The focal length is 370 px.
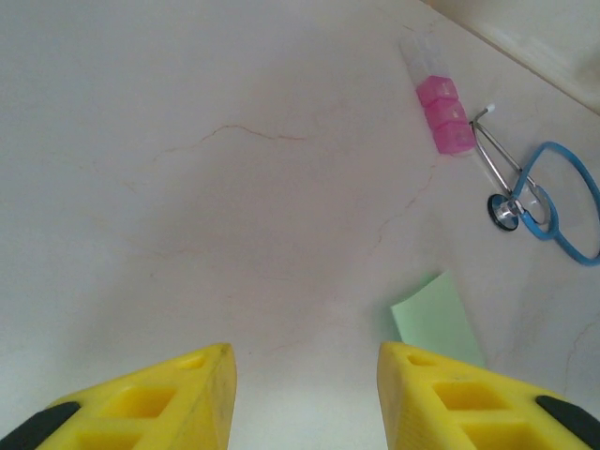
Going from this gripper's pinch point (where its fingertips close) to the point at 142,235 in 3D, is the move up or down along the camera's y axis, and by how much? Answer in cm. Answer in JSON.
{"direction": "up", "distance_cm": 2.8}

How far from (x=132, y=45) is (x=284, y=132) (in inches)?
5.03

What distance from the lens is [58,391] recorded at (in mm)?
185

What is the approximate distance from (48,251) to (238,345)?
122 mm

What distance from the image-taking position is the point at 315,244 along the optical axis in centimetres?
28.7

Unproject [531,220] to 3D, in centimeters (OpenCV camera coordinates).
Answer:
(27.4, -0.4, 43.4)

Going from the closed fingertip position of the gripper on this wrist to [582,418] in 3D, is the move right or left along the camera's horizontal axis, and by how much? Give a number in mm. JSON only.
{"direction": "right", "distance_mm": 43}

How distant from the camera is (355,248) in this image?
0.998 ft

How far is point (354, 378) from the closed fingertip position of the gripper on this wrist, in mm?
194

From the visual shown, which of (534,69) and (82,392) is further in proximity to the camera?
(534,69)

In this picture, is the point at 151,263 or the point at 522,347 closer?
the point at 151,263

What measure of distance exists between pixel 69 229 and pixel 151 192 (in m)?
0.051

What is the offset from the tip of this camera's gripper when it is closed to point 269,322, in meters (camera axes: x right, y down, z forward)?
(-0.023, 0.031, 0.156)

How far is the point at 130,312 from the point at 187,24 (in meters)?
0.226

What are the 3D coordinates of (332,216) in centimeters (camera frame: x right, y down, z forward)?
(2.6, -0.7, 30.3)

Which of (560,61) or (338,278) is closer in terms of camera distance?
(338,278)

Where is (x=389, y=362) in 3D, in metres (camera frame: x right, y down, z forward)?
(0.020, 0.031, 0.082)

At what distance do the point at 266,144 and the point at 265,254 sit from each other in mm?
90

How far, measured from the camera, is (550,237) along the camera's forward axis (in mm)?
449

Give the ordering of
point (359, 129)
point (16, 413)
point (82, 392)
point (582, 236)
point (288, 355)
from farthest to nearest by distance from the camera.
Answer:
point (582, 236)
point (359, 129)
point (288, 355)
point (16, 413)
point (82, 392)

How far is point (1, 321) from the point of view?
18.3 cm

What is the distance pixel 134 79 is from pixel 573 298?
1.703 feet

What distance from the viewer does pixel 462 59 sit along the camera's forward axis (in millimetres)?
486

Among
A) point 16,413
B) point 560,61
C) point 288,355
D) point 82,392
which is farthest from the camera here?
point 560,61

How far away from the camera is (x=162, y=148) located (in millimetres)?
251

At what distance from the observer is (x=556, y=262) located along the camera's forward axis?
44.7 centimetres

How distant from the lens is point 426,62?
0.439 metres
